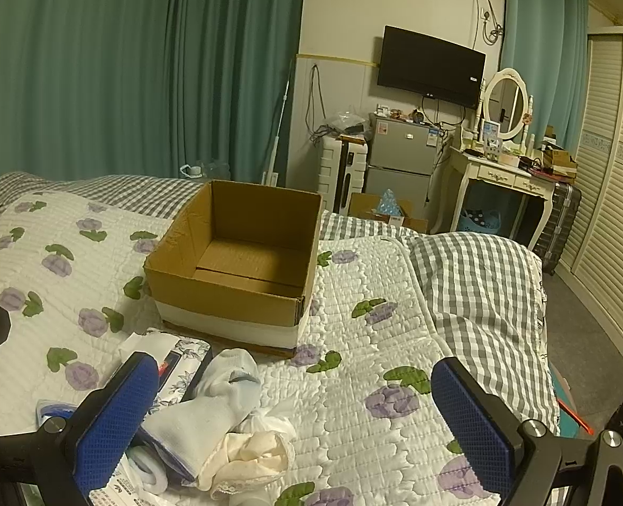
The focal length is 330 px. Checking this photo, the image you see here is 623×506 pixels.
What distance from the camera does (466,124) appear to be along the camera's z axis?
78.63 inches

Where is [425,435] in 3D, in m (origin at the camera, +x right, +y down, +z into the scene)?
(0.093, 0.146, 0.221)

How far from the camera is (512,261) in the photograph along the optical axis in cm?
43.9

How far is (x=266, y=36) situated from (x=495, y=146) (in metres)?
1.734

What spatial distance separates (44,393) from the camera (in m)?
0.225

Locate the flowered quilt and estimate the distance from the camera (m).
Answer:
(350, 435), 0.246 m

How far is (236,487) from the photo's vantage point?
196mm

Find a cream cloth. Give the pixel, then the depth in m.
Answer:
(255, 457), 0.213 m

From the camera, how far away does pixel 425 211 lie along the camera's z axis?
2.281 m

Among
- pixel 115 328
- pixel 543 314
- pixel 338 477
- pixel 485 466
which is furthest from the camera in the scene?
pixel 543 314

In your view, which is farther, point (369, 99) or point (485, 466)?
point (369, 99)

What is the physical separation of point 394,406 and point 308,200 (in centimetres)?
32.2

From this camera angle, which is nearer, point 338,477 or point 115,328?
point 338,477

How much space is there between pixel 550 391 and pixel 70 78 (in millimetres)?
1864

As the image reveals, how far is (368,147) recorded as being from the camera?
1.839 meters

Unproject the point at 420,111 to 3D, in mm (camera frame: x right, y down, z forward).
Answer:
(677, -871, 1805)

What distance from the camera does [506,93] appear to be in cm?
181.6

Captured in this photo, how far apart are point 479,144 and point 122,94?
2.232 m

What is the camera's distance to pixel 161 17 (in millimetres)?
1608
